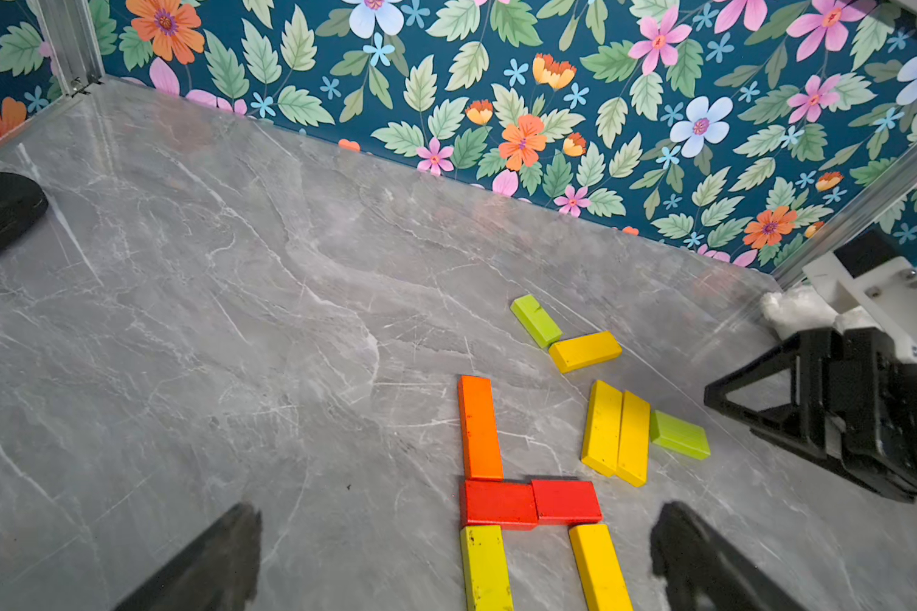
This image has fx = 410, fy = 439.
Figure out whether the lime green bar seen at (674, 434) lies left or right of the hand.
Right.

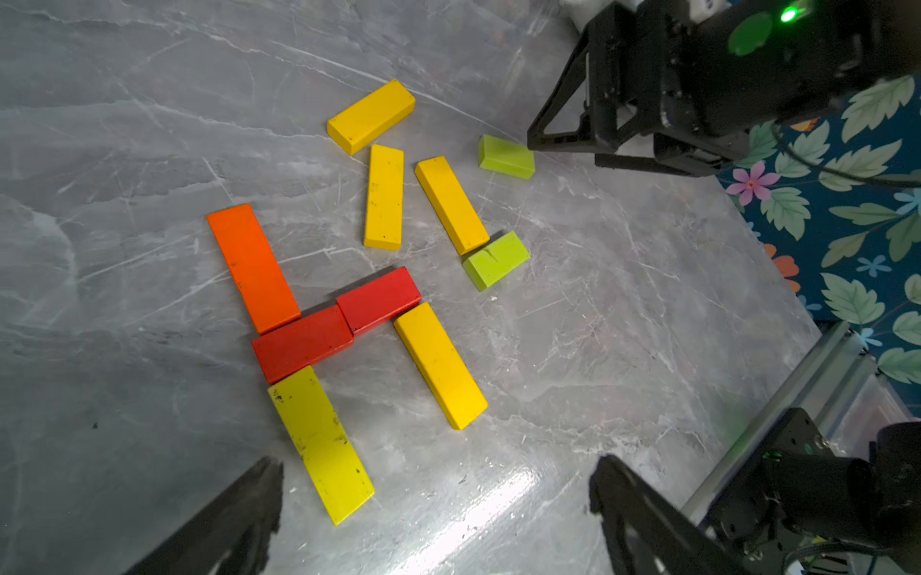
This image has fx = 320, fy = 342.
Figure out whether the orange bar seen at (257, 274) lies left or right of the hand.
Left.

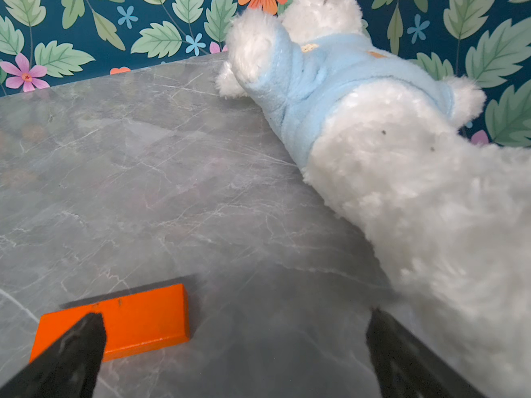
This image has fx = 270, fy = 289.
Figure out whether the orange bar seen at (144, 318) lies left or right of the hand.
Left.

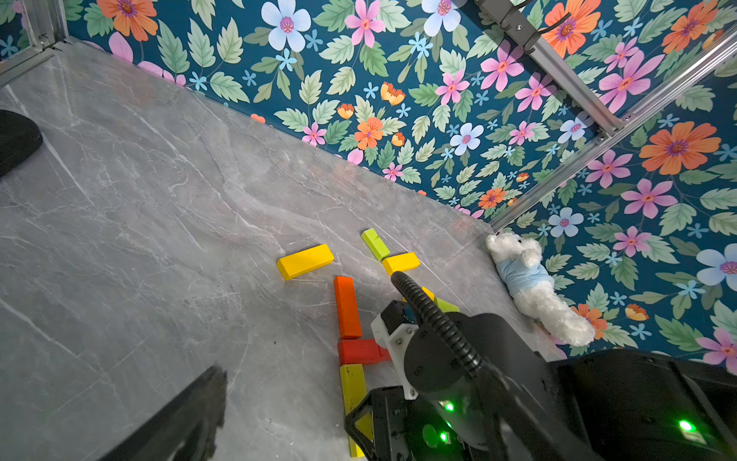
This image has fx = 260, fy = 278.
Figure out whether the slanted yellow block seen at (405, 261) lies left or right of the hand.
Right.

